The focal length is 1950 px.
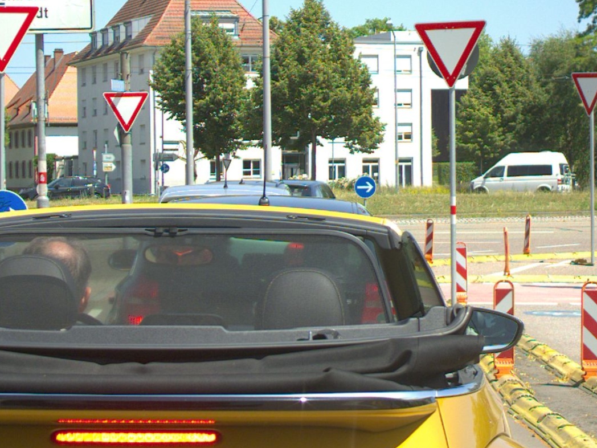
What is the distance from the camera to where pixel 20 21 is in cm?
2130

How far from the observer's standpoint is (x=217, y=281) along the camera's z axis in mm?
4659

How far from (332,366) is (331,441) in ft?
1.32

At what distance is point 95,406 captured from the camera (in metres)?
3.62

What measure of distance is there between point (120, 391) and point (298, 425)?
0.43 m

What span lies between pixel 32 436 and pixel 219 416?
39 cm

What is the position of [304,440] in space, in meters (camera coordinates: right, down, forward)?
(0.01, 0.37, 3.33)

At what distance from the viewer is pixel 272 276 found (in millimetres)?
4645

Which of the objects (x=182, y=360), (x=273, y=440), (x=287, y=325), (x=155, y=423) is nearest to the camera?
(x=273, y=440)

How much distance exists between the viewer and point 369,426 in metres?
3.67

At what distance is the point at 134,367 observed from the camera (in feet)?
12.5

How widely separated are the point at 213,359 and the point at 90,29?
22.0 metres

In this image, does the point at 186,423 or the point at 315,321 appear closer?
the point at 186,423

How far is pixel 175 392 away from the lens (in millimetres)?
3612

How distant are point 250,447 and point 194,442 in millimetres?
126

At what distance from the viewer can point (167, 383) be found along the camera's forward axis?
376cm

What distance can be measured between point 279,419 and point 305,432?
1.13ft

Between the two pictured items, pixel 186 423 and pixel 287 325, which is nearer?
pixel 186 423

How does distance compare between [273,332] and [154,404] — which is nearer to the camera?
[154,404]

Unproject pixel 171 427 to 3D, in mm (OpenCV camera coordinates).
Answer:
(-230, 365, 3527)

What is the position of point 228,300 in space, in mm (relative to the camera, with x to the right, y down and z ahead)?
(-168, 179, 4644)

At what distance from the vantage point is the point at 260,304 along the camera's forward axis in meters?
4.66

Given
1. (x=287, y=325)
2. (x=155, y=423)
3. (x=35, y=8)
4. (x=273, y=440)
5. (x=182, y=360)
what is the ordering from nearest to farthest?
1. (x=273, y=440)
2. (x=155, y=423)
3. (x=182, y=360)
4. (x=287, y=325)
5. (x=35, y=8)
